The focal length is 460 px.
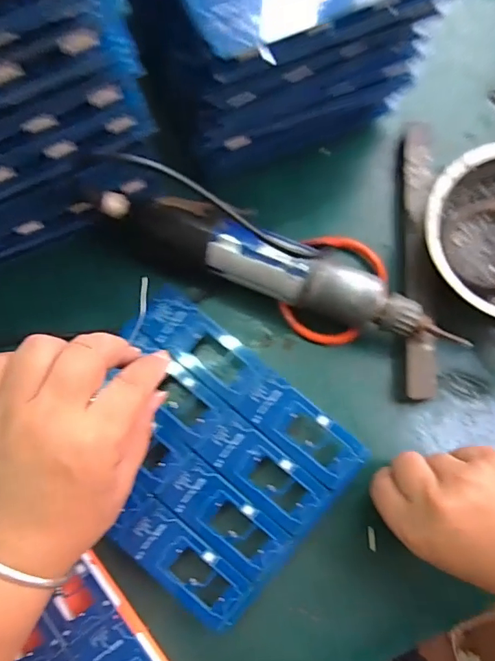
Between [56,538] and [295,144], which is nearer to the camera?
[56,538]

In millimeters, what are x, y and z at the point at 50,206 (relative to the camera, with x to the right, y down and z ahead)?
(-144, -82, 350)

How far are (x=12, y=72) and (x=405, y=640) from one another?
15.69 inches

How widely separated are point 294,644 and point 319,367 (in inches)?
7.87

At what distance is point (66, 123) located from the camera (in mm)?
302

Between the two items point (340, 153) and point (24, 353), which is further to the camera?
point (340, 153)

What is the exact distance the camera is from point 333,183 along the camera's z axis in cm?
41.5

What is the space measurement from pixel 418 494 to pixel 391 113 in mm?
316

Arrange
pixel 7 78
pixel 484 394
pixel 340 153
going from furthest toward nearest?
pixel 340 153 → pixel 484 394 → pixel 7 78

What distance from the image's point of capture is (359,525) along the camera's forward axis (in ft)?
1.051

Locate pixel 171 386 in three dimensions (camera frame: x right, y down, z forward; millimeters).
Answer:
(-59, 48, 344)

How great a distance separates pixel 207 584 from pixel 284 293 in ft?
0.680

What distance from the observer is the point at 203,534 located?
11.50 inches

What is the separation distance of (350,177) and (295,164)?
0.052m

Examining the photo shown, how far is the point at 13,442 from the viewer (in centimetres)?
19.7

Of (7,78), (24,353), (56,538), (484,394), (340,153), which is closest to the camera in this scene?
(56,538)

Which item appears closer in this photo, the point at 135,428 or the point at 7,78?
the point at 135,428

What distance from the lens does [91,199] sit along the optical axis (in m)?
0.341

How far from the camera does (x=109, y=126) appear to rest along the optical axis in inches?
12.40

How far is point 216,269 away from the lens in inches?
13.54

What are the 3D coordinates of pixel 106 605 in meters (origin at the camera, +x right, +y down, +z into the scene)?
(-0.093, 0.182, 0.266)

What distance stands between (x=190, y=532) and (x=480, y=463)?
184 mm

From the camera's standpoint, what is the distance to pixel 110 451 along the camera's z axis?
0.671 ft
